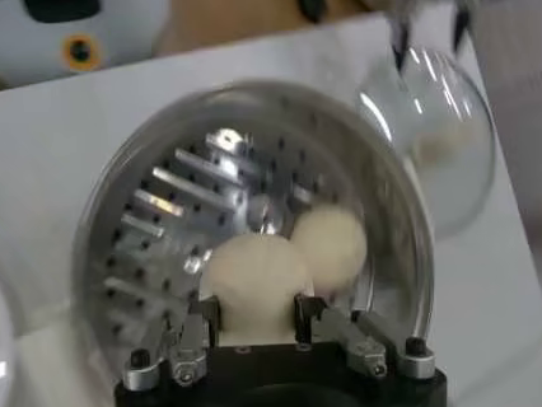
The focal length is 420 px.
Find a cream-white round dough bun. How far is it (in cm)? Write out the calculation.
Pixel: (327, 238)
Endpoints: (315, 207), (349, 282)
Apparent size = sqrt((349 - 315)^2 + (282 - 207)^2) = 82 px
Physical size: about 7.6 cm
Distance from the camera = focal length * physical size / apparent size = 420 * 7.6 / 82 = 38.9 cm
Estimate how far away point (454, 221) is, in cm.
65.7
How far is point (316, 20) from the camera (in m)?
1.479
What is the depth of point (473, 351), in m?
0.676
